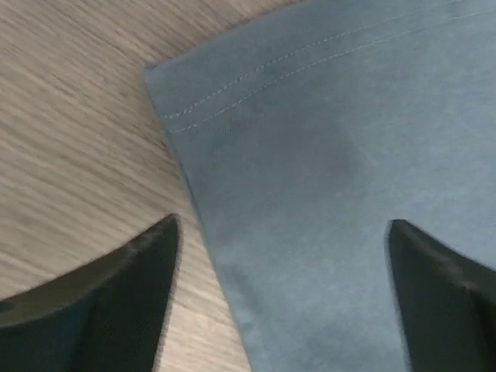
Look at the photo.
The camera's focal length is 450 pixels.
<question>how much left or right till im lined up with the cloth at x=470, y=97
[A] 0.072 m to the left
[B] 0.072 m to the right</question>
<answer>[B]</answer>
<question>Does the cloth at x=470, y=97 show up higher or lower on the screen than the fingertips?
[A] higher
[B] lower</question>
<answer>[A]</answer>
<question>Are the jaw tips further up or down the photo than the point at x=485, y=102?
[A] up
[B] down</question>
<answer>[B]</answer>
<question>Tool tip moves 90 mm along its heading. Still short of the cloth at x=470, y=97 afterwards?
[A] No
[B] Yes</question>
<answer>[A]</answer>
